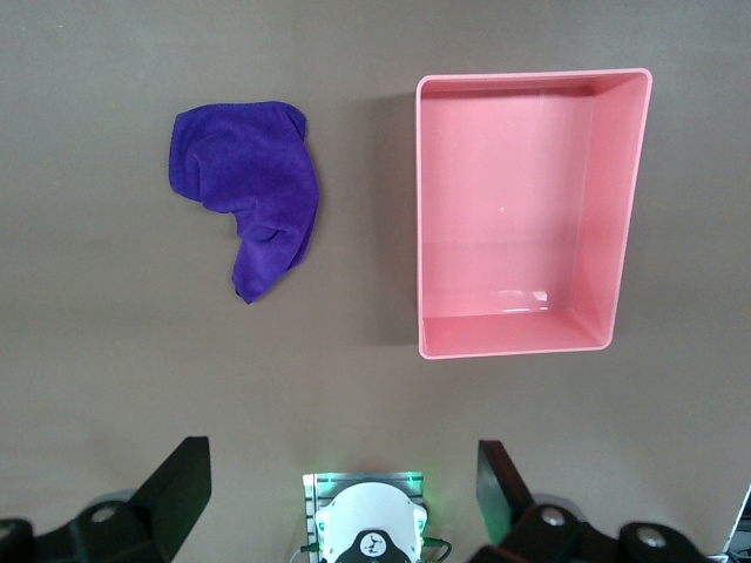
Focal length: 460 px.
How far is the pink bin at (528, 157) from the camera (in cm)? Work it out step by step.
True span ≈ 25.0 cm
Edge pixels: (418, 215), (629, 213)
Span in the image = √((629 − 418)² + (215 − 213)²) = 211 px
Depth = focal length × true span / span in the image = 460 × 25.0 / 211 = 54.5 cm
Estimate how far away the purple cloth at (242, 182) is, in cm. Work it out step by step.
True span ≈ 24.0 cm
Edge pixels: (228, 103), (263, 293)
Span in the image = √((263 − 228)² + (293 − 103)²) = 193 px
Depth = focal length × true span / span in the image = 460 × 24.0 / 193 = 57.2 cm
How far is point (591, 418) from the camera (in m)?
0.731
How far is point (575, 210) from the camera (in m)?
0.606
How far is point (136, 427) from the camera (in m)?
0.705
